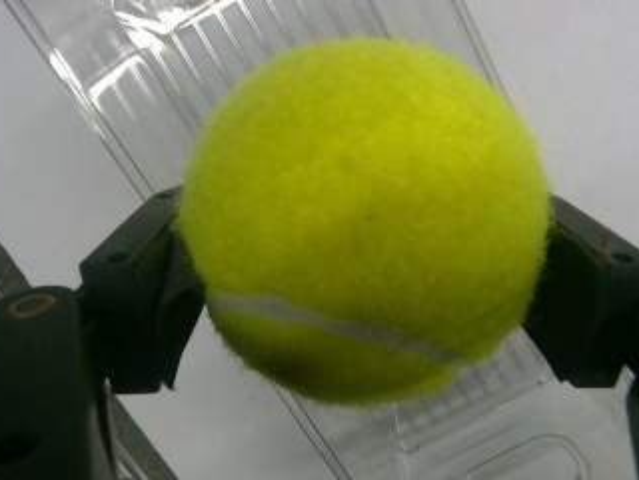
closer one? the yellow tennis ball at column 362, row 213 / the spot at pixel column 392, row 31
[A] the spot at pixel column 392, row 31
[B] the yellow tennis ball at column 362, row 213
[B]
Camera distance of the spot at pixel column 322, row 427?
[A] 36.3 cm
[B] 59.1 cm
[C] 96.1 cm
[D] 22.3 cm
[D]
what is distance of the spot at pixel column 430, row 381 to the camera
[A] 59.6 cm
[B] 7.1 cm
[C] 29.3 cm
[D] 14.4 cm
[B]
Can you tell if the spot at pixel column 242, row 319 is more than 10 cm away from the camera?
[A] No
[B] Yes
[A]
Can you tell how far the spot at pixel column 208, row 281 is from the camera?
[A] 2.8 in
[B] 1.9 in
[A]
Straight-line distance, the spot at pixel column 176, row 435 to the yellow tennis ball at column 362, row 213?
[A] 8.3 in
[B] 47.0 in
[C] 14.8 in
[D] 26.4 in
[A]
